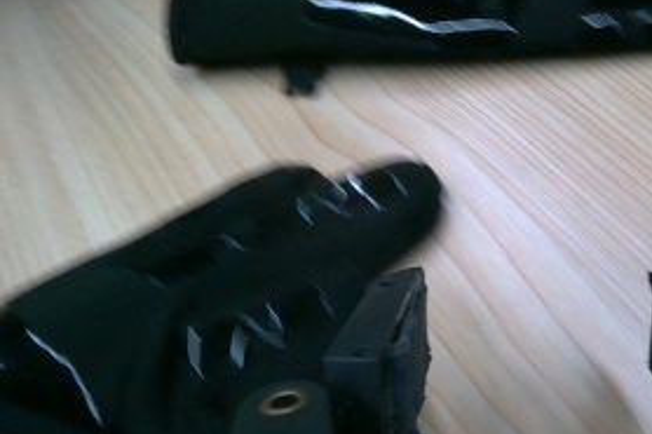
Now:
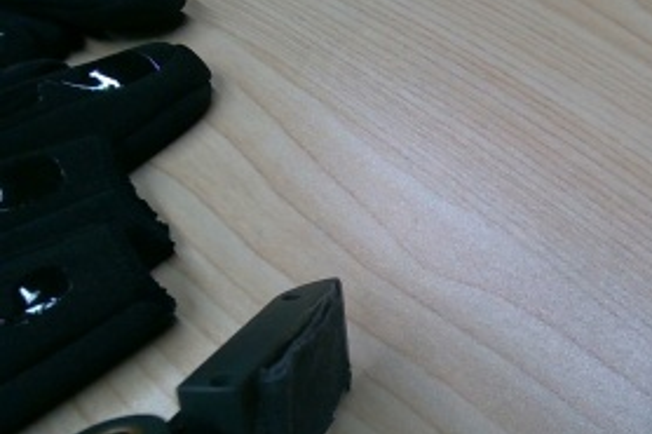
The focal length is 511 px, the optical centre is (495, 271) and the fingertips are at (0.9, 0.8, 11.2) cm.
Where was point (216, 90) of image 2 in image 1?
[445, 206]
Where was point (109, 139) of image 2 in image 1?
[362, 265]
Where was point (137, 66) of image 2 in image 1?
[387, 187]
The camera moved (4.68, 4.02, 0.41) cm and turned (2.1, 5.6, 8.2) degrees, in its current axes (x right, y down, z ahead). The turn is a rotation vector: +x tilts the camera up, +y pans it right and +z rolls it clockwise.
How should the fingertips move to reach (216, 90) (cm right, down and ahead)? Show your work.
Same point in image 1: (445, 206)
Lens distortion: small
Without the rotation = (445, 206) rotated by (-2.1, -5.6, -8.2) degrees = (387, 236)
Shift in x = 387 - 216 = 171 px
Pixels from centre = 387 - 495 = -108 px
Depth = (focal length · move right - pixels from centre · move ahead) / shift = (511 · 4.68 - (-108) · 0.41) / 171 = (2391.48 - (-44.28)) / 171 = 2435.76 / 171 = 14.2 cm
Right of the camera = (x - centre x) · depth / focal length = (216 - 495) · 14.2 / 511 = -7.8 cm
Down from the camera = (y - centre y) · depth / focal length = (90 - 271) · 14.2 / 511 = -5.0 cm
Offset = (right, down, depth) - fingertips = (-7.8, -5.0, 14.2) - (0.9, 0.8, 11.2) = (-8.7, -5.8, 3.0) cm
Would closing now pinch that exact spot? no
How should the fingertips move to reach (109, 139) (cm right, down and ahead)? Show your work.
Same point in image 1: (362, 265)
Lens distortion: small
Without the rotation = (362, 265) rotated by (-2.1, -5.6, -8.2) degrees = (309, 307)
Shift in x = 309 - 109 = 200 px
Pixels from centre = 309 - 495 = -186 px
Depth = (focal length · move right - pixels from centre · move ahead) / shift = (511 · 4.68 - (-186) · 0.41) / 200 = (2391.48 - (-76.26)) / 200 = 2467.74 / 200 = 12.3 cm
Right of the camera = (x - centre x) · depth / focal length = (109 - 495) · 12.3 / 511 = -9.3 cm
Down from the camera = (y - centre y) · depth / focal length = (139 - 271) · 12.3 / 511 = -3.2 cm
Offset = (right, down, depth) - fingertips = (-9.3, -3.2, 12.3) - (0.9, 0.8, 11.2) = (-10.2, -4.0, 1.1) cm
Would closing now pinch that exact spot? no
